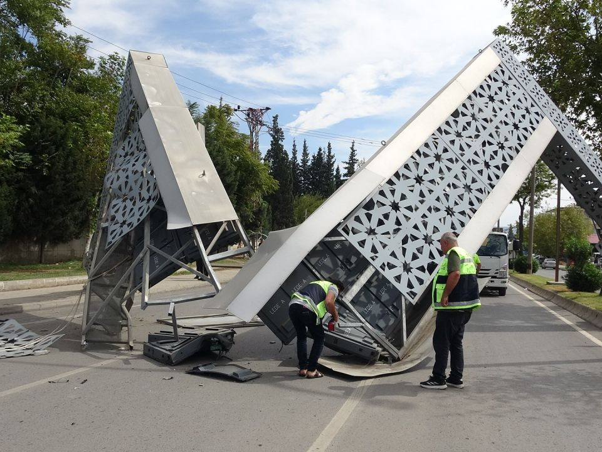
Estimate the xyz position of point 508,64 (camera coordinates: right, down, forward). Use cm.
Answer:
(392, -304, 1031)

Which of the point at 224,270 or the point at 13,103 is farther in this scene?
the point at 224,270

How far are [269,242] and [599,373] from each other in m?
4.92

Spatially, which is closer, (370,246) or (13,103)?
(370,246)

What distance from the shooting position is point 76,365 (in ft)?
24.4

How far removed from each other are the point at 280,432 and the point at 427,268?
3651mm

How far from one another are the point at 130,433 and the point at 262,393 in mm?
1819

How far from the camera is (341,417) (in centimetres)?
531

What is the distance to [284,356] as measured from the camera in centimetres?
835

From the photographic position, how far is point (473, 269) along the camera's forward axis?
656 cm

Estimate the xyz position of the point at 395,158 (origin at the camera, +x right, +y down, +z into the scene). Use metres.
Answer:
(1.39, -0.99, 8.01)

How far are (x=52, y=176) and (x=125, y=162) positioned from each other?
1686 cm

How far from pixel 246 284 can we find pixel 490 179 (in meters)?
4.40

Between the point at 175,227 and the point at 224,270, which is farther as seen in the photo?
the point at 224,270

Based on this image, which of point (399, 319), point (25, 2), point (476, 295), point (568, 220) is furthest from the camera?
point (568, 220)

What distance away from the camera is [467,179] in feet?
27.9

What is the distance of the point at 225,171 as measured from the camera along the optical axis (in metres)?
37.3

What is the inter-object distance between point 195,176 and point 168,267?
156cm

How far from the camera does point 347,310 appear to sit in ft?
24.2

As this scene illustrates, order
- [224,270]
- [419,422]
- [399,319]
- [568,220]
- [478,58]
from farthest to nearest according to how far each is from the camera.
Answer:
[568,220] → [224,270] → [478,58] → [399,319] → [419,422]

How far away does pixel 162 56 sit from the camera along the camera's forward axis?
10.1 metres

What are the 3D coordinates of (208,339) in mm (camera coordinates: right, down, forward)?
(-1341, 1647, 7807)

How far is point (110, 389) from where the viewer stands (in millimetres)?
6176
